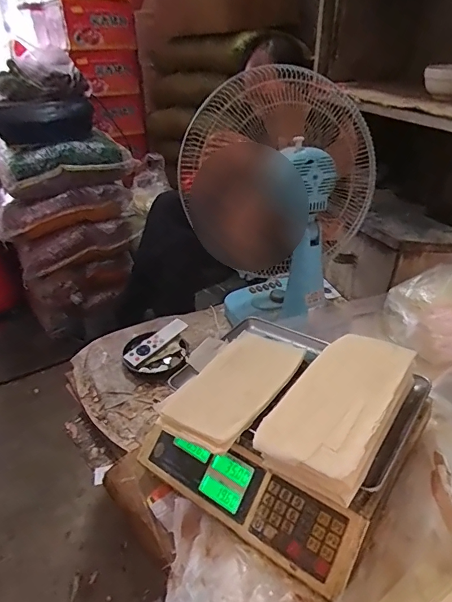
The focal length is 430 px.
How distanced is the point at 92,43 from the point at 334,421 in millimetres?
2177

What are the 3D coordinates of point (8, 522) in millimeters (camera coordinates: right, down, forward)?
(-552, 562, 1096)

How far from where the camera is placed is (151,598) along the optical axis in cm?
94.1

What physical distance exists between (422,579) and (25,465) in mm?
1081

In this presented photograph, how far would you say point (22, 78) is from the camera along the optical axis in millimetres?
1307

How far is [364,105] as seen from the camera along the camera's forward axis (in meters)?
1.280

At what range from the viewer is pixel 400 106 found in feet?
3.980

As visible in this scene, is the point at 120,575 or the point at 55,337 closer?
the point at 120,575

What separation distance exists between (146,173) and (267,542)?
1849 millimetres

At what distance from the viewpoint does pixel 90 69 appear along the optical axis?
6.567ft

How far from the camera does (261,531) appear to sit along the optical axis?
53.9cm

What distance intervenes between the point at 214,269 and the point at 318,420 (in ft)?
3.816

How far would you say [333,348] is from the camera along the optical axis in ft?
2.103

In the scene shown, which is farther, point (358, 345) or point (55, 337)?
point (55, 337)

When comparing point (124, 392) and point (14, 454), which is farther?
point (14, 454)

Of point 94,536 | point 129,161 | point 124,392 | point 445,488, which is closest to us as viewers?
point 445,488

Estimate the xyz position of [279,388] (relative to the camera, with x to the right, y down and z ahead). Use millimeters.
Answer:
(80, 130, 640)

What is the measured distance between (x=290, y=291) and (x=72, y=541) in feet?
2.657

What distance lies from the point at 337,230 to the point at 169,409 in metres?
0.583

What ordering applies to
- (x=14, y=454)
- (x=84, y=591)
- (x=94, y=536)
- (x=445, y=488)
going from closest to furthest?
1. (x=445, y=488)
2. (x=84, y=591)
3. (x=94, y=536)
4. (x=14, y=454)

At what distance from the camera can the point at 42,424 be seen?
1.632m

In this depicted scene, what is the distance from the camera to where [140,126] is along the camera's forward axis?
250.8cm

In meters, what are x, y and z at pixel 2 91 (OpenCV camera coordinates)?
(-0.716, -0.672, 1.381)
